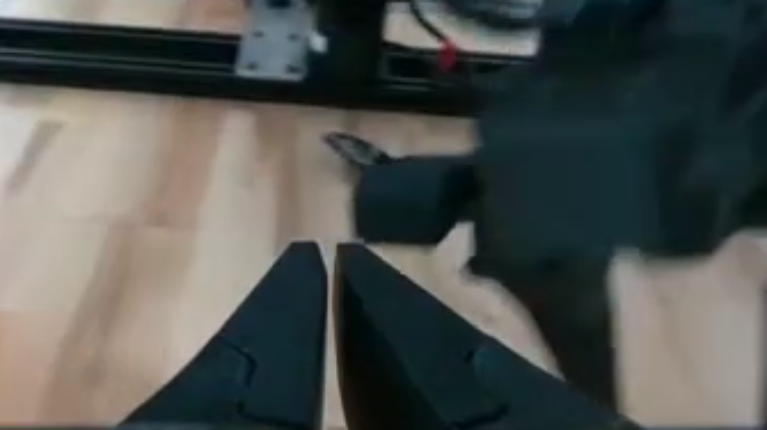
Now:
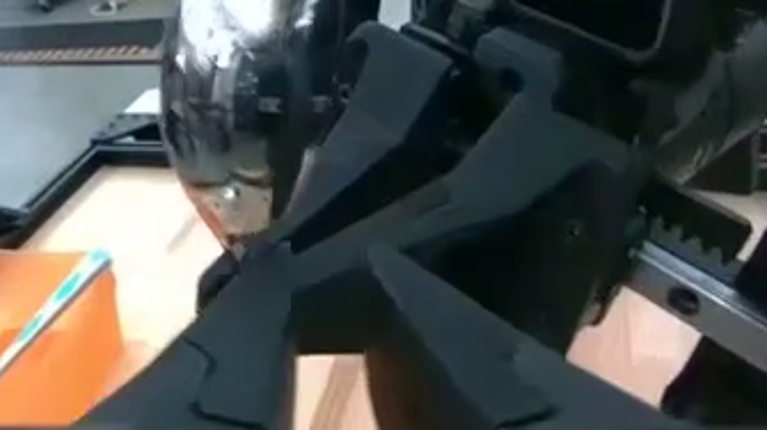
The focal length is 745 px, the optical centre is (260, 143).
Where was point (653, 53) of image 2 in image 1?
moved
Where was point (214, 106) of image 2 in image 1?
moved
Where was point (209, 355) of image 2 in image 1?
on the gripper
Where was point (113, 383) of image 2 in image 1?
out of view
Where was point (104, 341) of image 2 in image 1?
out of view
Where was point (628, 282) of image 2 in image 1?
moved
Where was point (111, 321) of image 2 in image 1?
out of view
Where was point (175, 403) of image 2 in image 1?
on the gripper
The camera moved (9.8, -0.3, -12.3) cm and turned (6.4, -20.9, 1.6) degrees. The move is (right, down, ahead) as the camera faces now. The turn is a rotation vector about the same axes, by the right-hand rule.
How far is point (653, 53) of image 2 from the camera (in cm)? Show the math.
Match in image 1: it moved, so can't triangulate
Depth ≈ 16.1 cm
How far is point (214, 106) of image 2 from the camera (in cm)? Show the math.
Match in image 1: it moved, so can't triangulate
Depth ≈ 16.5 cm
